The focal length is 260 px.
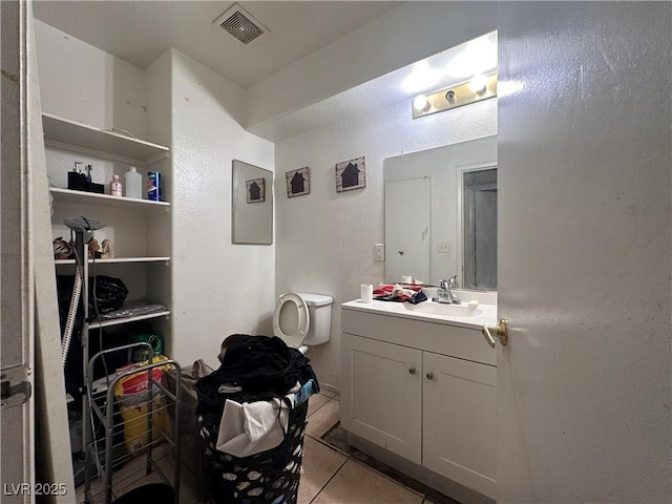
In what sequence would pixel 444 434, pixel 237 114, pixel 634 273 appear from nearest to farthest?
pixel 634 273 < pixel 444 434 < pixel 237 114

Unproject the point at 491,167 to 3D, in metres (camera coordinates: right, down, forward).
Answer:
(0.91, -0.49, 1.50)

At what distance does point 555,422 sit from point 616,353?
0.21 meters

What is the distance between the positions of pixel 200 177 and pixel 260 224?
0.62 m

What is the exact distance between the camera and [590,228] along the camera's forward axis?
37 cm

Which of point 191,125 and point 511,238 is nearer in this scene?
point 511,238

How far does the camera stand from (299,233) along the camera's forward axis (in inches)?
91.1

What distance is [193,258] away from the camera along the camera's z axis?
185cm

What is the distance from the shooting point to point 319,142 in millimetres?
2164

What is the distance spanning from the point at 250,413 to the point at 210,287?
4.15 feet

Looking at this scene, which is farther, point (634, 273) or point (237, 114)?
point (237, 114)

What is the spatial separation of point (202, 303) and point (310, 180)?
1302 mm

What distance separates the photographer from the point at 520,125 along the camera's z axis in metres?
0.61

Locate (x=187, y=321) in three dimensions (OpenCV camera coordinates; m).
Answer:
(-1.04, 0.49, 1.80)

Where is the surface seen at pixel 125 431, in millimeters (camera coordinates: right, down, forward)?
(-1138, 968, 1397)

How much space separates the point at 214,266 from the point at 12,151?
1.63m

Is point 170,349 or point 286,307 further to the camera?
point 286,307

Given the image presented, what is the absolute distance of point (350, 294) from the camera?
2043 mm

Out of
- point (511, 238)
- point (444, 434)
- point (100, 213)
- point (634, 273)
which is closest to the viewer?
point (634, 273)

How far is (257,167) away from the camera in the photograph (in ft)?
7.51

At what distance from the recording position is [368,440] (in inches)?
57.2

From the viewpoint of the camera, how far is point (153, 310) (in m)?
1.65

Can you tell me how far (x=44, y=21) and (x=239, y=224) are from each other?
155 cm
